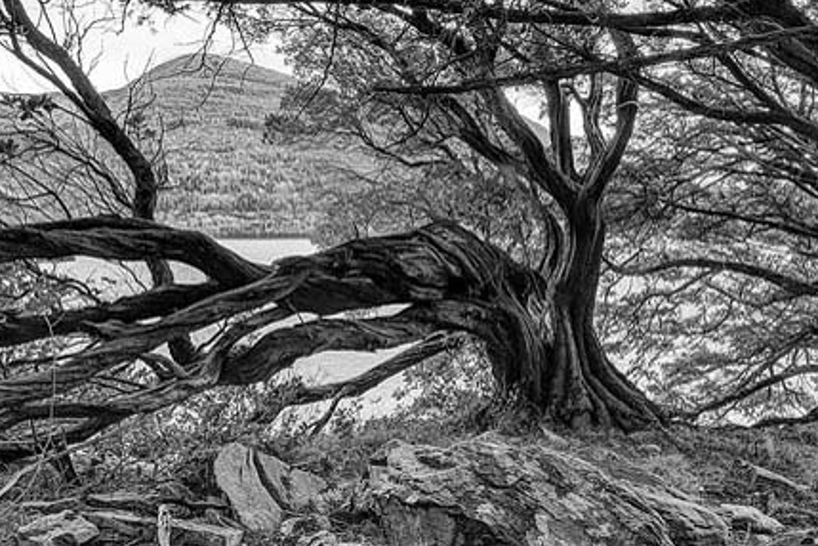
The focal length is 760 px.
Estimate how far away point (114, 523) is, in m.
2.21
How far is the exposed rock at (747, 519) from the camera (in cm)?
255.9
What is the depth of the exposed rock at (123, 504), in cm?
240.8
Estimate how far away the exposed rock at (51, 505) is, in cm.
233.8
